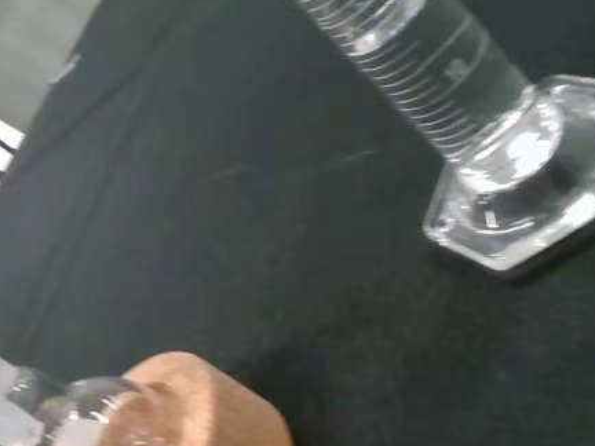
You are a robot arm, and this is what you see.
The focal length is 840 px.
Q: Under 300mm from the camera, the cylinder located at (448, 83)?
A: Yes.
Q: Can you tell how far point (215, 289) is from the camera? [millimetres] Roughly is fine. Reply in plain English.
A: Somewhere near 317mm.
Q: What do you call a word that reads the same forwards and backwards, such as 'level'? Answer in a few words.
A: It is a palindrome
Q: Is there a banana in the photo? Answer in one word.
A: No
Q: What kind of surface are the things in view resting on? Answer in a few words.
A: A dark, nearly black tabletop
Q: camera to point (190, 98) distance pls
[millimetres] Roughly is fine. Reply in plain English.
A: 485mm or so.
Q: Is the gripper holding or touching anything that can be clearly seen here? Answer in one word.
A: Unclear
